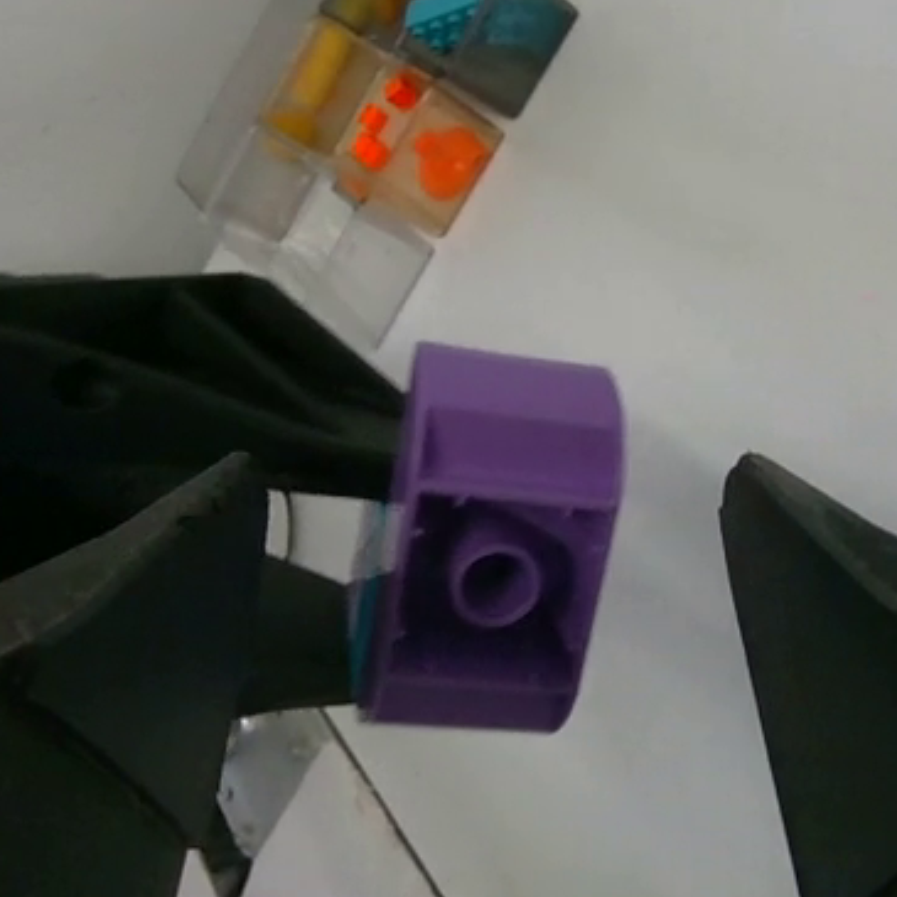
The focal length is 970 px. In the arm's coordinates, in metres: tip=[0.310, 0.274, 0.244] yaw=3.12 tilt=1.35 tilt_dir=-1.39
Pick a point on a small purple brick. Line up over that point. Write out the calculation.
Small purple brick: at (485, 554)
Spot straight below the gripper: (493, 477)
Offset right in the picture: about -0.008 m
Offset up in the picture: about -0.010 m
Picture right, in the arm's axes = (cos(yaw), sin(yaw)) = (cos(3.12), sin(3.12)) = (-1.000, 0.022)
Picture up, in the arm's axes = (-sin(yaw), cos(yaw)) = (-0.022, -1.000)
Move = offset right * picture right + offset up * picture up = -0.008 * (-1.000, 0.022) + (-0.010) * (-0.022, -1.000) = (0.008, 0.010) m
Target = tip + move = (0.310, 0.274) + (0.008, 0.010) = (0.318, 0.284) m
Distance to move = sqrt(0.008^2 + 0.010^2) = 0.013 m
Lined up already (within 0.02 m)? 0.013 < 0.02, so yes
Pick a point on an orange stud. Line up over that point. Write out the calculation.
Orange stud: at (453, 153)
Spot straight below the gripper: (493, 477)
Offset right in the picture: about -0.227 m
Offset up in the picture: about 0.278 m
Picture right, in the arm's axes = (cos(yaw), sin(yaw)) = (cos(3.12), sin(3.12)) = (-1.000, 0.022)
Picture up, in the arm's axes = (-sin(yaw), cos(yaw)) = (-0.022, -1.000)
Move = offset right * picture right + offset up * picture up = -0.227 * (-1.000, 0.022) + 0.278 * (-0.022, -1.000) = (0.221, -0.283) m
Target = tip + move = (0.310, 0.274) + (0.221, -0.283) = (0.531, -0.009) m
Distance to move = sqrt(0.221^2 + (-0.283)^2) = 0.359 m
Lined up already (within 0.02 m)? 0.359 >= 0.02, so no
